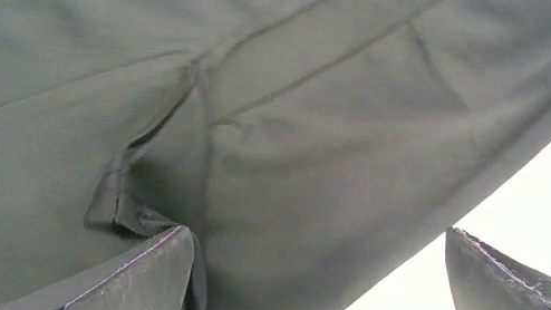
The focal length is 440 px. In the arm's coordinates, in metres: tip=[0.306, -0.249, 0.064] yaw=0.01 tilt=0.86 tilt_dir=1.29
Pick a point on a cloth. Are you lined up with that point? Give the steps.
Cloth: pixel (312, 60)
Spot straight below the gripper: (282, 214)
Gap right in the image: about 0.013 m
Gap up in the image: about 0.070 m
Image right, in the arm's axes = (cos(yaw), sin(yaw)) = (cos(0.01), sin(0.01)) = (1.000, 0.010)
Image up, in the arm's axes = (-sin(yaw), cos(yaw)) = (-0.010, 1.000)
Move = gap right * image right + gap up * image up = 0.013 * (1.000, 0.010) + 0.070 * (-0.010, 1.000) = (0.012, 0.070) m
New position = tip + move = (0.306, -0.249) + (0.012, 0.070) = (0.318, -0.179) m
Length of the move = sqrt(0.012^2 + 0.070^2) = 0.071 m
Lined up (within 0.02 m)? 0.071 >= 0.02, so no
